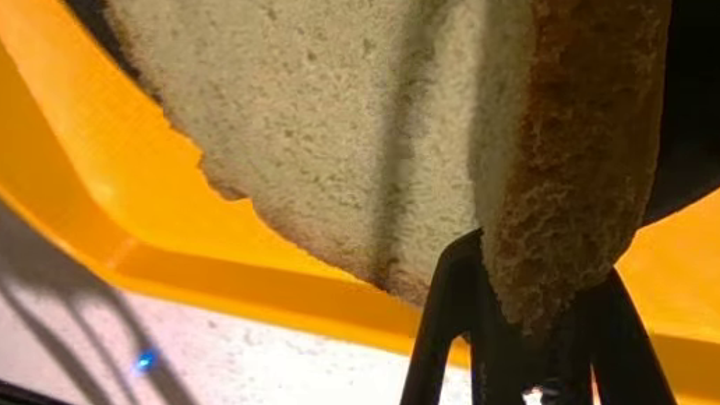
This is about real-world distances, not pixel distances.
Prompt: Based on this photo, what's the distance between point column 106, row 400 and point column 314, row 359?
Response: about 7.4in

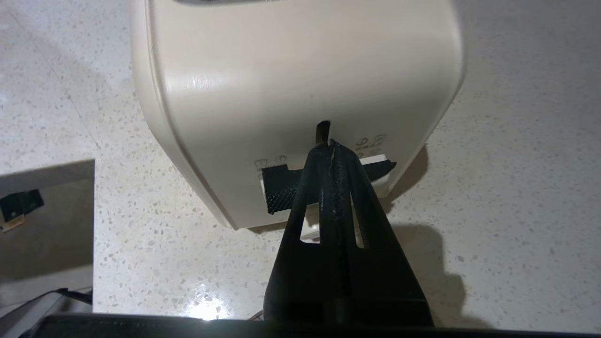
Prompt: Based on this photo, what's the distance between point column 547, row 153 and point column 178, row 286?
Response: about 13.6in

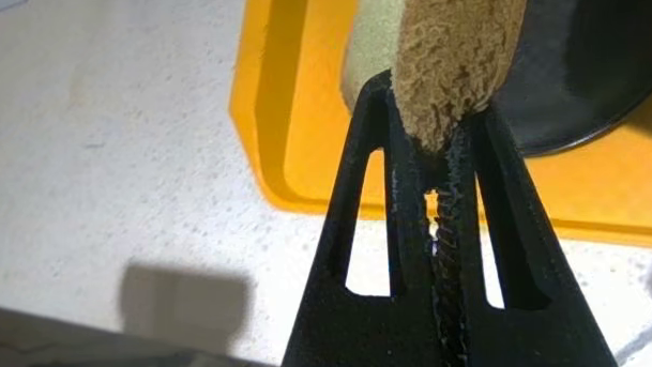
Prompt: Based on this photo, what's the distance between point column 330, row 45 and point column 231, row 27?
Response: about 4.1in

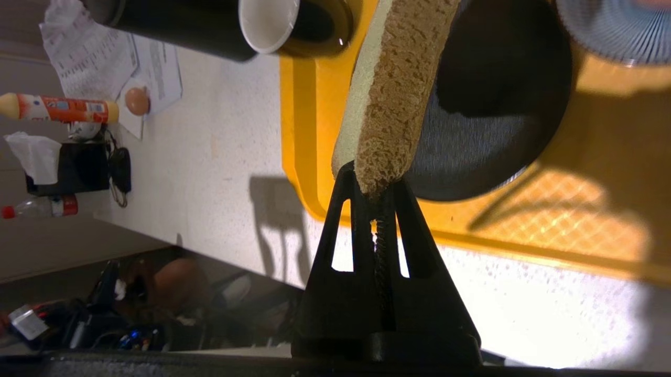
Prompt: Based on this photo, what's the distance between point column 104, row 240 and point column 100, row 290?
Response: about 66.5in

